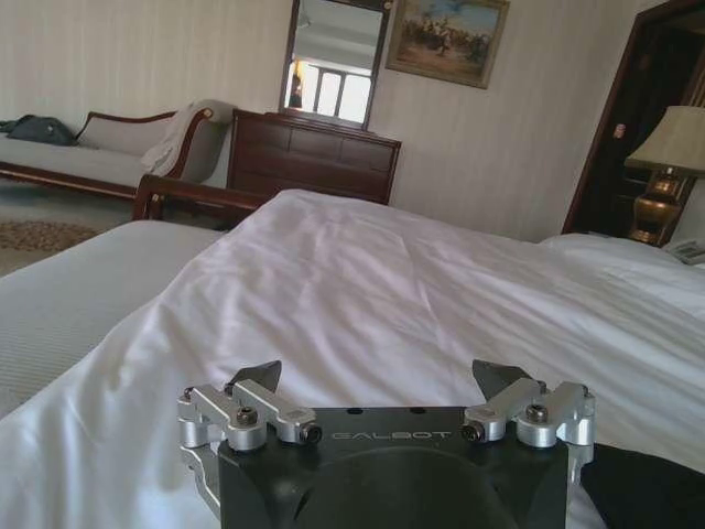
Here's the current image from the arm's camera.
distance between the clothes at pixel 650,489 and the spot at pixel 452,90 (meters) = 3.4
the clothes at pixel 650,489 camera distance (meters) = 0.4
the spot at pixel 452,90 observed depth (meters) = 3.4
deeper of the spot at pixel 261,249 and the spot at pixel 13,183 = spot at pixel 13,183
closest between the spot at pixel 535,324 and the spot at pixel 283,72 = spot at pixel 535,324
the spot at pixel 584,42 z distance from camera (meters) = 3.3
